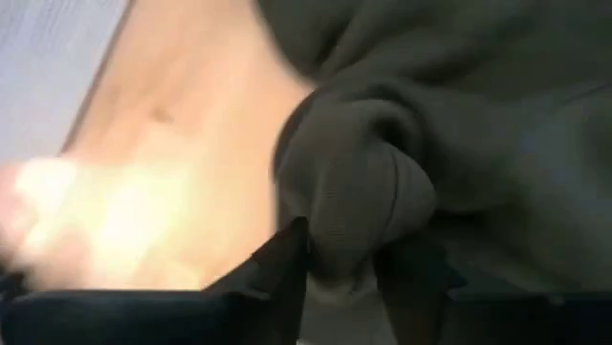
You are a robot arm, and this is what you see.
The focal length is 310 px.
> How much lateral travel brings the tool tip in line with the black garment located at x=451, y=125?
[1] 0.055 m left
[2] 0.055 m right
2
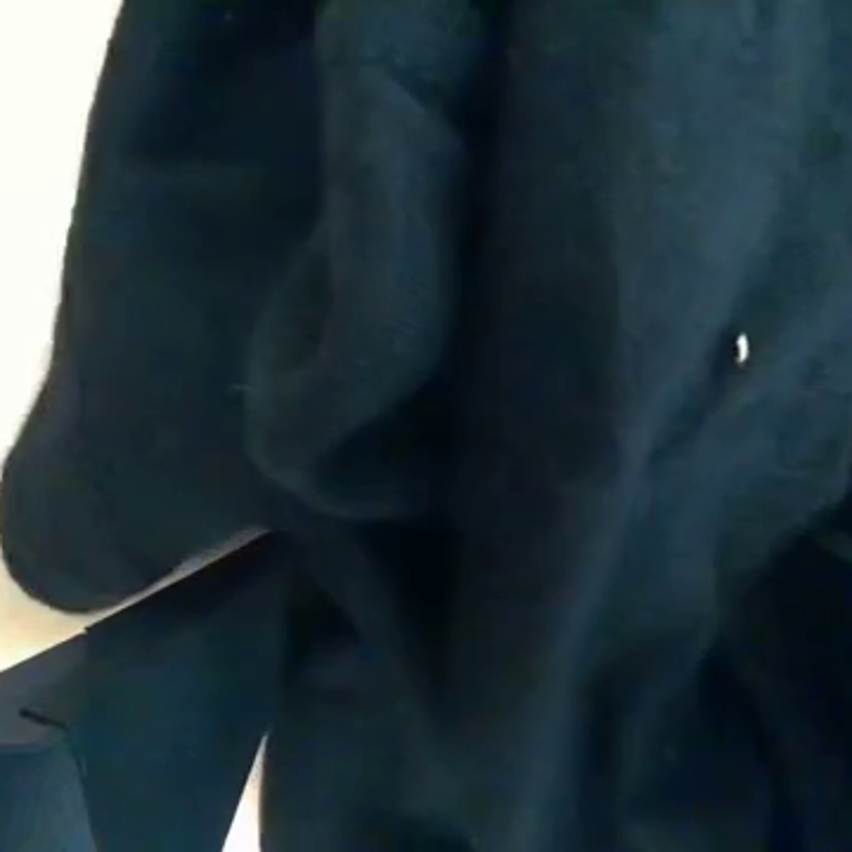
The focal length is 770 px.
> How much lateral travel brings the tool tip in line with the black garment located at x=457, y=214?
0.011 m left
